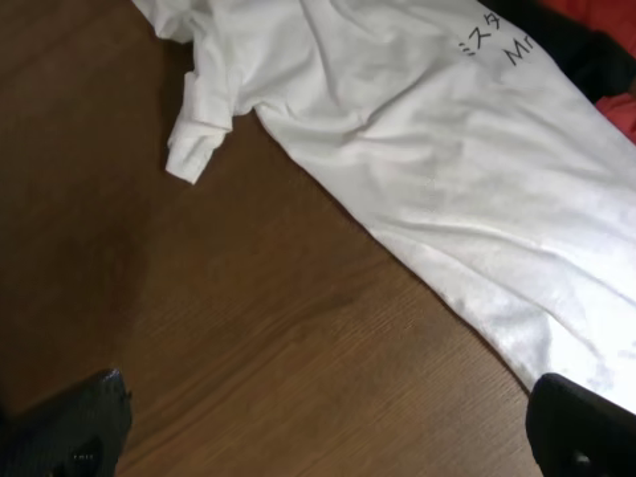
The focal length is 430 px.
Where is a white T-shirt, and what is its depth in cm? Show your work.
Pixel: (415, 101)
Endpoints: (406, 264), (537, 45)
Apparent span = √((537 − 406)² + (264 − 45)²) = 255 px
Actual span ≈ 18.4 cm
Depth = focal length × actual span ÷ apparent span = 430 × 18.4 ÷ 255 = 31.0 cm
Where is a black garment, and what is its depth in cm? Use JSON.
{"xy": [598, 65], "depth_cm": 31.4}
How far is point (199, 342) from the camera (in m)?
0.310
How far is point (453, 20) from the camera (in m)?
0.314
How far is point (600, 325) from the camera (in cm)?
28.7
